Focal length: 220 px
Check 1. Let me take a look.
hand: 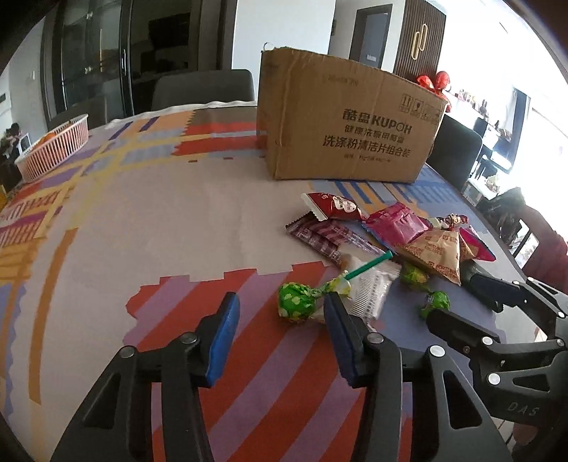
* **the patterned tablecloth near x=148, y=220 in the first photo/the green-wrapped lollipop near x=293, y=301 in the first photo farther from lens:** The patterned tablecloth
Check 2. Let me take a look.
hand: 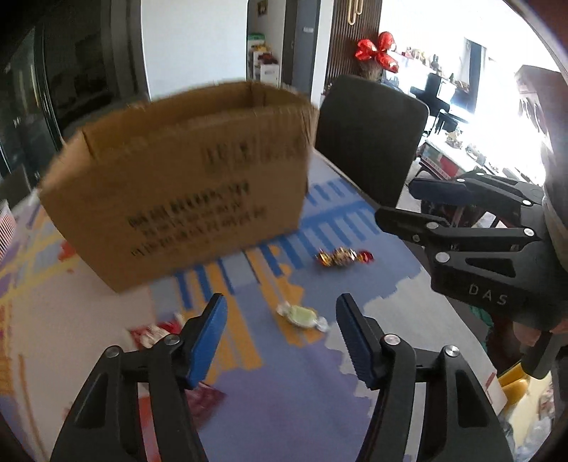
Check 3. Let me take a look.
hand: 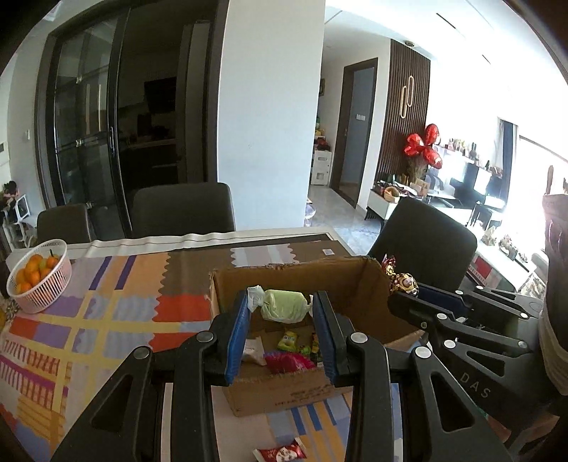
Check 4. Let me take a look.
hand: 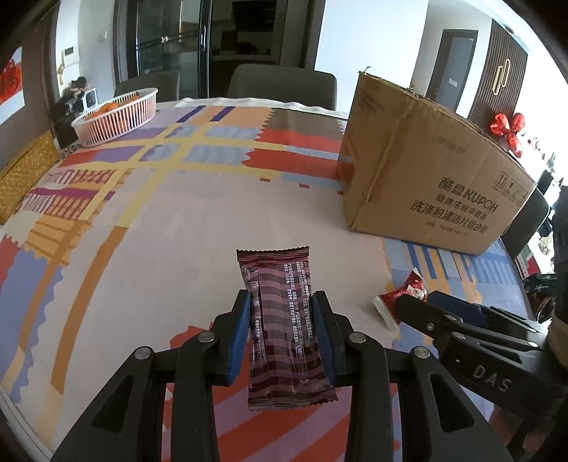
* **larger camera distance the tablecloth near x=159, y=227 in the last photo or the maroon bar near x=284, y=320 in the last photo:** The tablecloth
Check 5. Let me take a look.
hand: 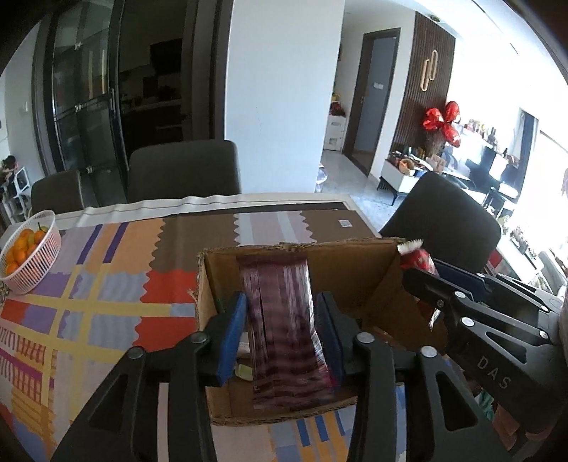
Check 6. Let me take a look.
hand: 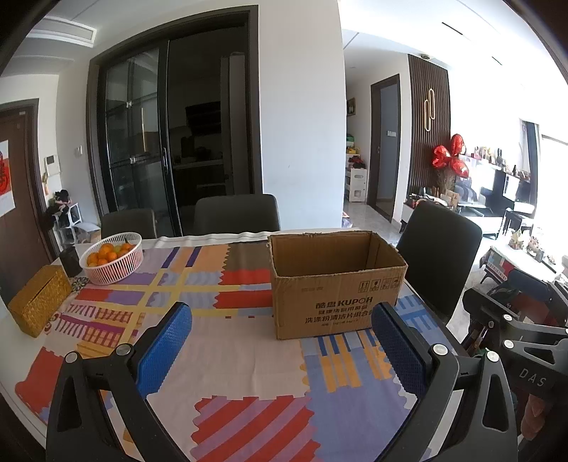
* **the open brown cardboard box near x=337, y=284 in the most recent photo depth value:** 12.9 inches
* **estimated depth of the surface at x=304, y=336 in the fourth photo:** 4.2 inches
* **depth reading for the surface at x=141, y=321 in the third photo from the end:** 5.6 inches
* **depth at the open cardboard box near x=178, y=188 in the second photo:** 5.7 inches
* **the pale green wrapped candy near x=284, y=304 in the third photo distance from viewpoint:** 4.8 inches
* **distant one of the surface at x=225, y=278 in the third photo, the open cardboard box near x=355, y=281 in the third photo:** The open cardboard box near x=355, y=281 in the third photo
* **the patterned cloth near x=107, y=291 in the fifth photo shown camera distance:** 11.6 inches
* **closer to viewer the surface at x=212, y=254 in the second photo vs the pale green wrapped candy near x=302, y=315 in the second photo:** The pale green wrapped candy near x=302, y=315 in the second photo
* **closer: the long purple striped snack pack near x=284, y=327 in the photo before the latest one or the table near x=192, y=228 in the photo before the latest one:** The long purple striped snack pack
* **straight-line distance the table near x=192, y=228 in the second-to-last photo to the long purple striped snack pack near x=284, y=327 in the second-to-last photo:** 15.6 inches
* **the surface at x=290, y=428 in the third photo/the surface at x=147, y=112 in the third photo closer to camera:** The surface at x=290, y=428 in the third photo
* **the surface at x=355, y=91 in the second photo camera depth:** 22.5 inches
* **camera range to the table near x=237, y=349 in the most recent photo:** 14.4 inches
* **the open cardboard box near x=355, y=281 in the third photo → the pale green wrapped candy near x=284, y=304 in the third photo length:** 9.6 inches
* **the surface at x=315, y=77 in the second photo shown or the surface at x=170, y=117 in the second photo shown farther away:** The surface at x=315, y=77 in the second photo shown
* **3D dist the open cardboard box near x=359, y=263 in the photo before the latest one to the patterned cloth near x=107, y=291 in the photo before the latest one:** 16.3 inches
